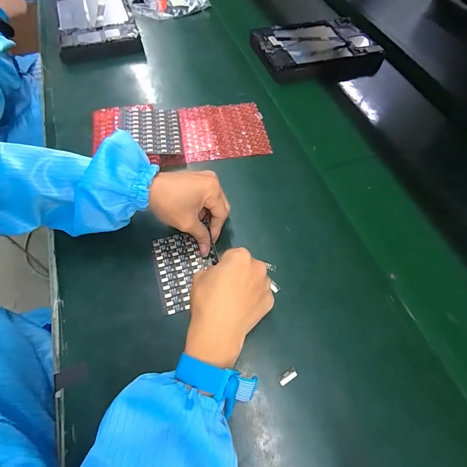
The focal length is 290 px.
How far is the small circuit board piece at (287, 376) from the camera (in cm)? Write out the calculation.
Endpoints: (279, 383), (296, 371)
Real span: about 2.2 cm
Apparent span = sqrt((296 - 279)^2 + (383 - 371)^2) = 21 px
Distance from the camera = focal length * real span / apparent span = 290 * 2.2 / 21 = 30.4 cm
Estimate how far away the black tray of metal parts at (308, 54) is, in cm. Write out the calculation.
Endpoints: (261, 61), (381, 46)
Real span: about 25.0 cm
Apparent span = sqrt((381 - 261)^2 + (61 - 46)^2) = 121 px
Distance from the camera = focal length * real span / apparent span = 290 * 25.0 / 121 = 59.9 cm
